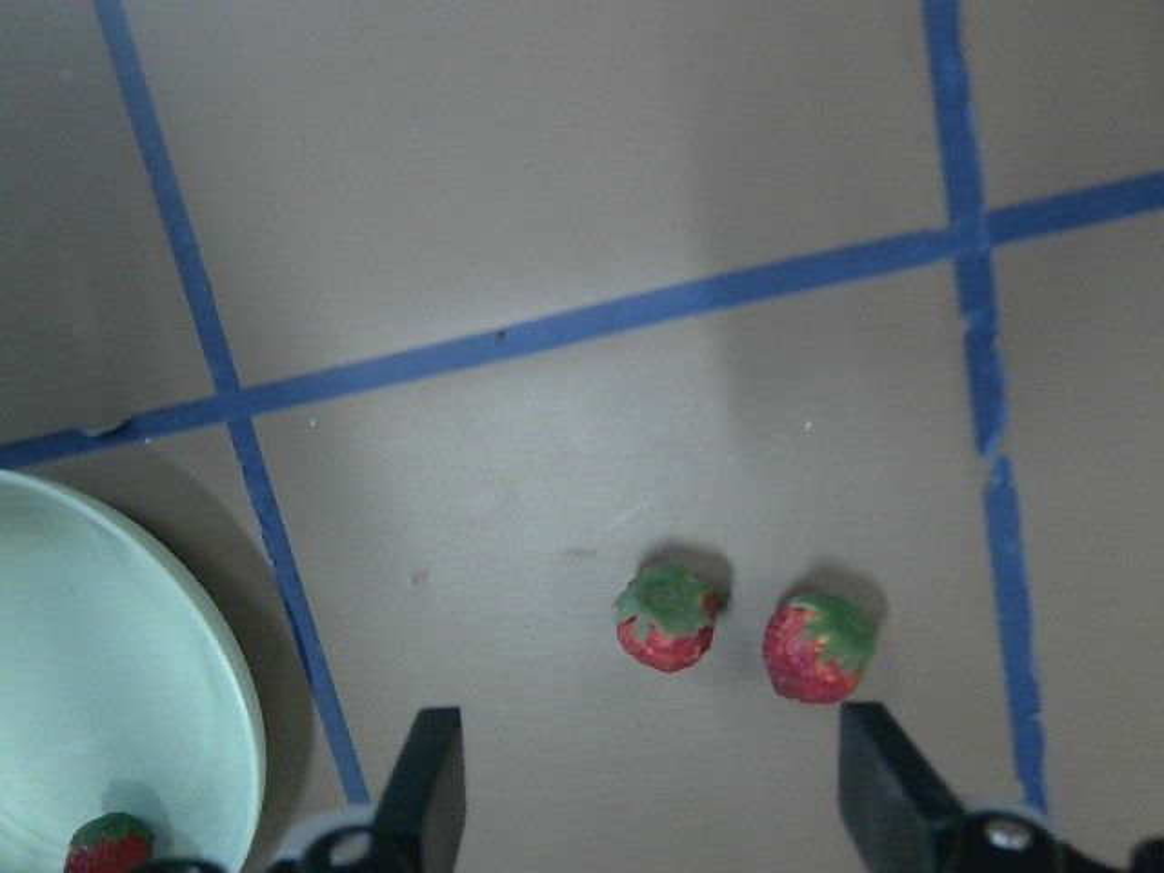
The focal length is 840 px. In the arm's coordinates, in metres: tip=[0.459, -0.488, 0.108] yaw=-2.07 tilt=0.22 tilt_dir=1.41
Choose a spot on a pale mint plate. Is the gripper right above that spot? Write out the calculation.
Pale mint plate: pixel (128, 690)
Where the gripper would land: (699, 557)
Offset right in the picture ≈ -0.218 m
Offset up in the picture ≈ -0.061 m
Picture right, in the arm's axes = (cos(yaw), sin(yaw)) = (cos(-2.07), sin(-2.07)) = (-0.479, -0.878)
Picture up, in the arm's axes = (-sin(yaw), cos(yaw)) = (0.878, -0.479)
Move = offset right × picture right + offset up × picture up = -0.218 × (-0.479, -0.878) + (-0.061) × (0.878, -0.479) = (0.051, 0.221) m
New position = tip + move = (0.459, -0.488) + (0.051, 0.221) = (0.510, -0.267) m
Distance to move = √(0.051² + 0.221²) = 0.227 m
Lined up (within 0.02 m)? 0.227 ≥ 0.02, so no
